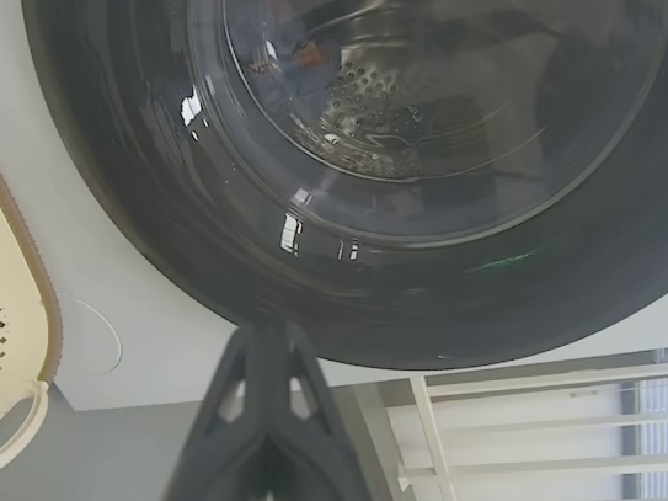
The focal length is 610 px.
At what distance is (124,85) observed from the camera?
37.3 cm

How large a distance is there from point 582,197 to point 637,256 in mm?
51

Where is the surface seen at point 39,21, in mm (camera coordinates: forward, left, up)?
(353, 183, 143)

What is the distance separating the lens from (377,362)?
18.20 inches

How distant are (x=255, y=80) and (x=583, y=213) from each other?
0.241 m

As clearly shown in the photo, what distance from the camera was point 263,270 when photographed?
1.437 ft

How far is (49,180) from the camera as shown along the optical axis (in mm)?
459

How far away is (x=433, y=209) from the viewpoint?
44.3 centimetres

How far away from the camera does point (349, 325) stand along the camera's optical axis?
1.482 ft

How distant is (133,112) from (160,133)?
22 mm

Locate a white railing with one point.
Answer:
[572, 468]

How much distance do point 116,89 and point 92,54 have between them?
0.082 ft

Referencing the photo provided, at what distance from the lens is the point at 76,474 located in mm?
642

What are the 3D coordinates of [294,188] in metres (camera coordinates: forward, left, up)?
(0.450, 0.030, 0.046)

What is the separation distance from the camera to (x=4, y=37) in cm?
39.5
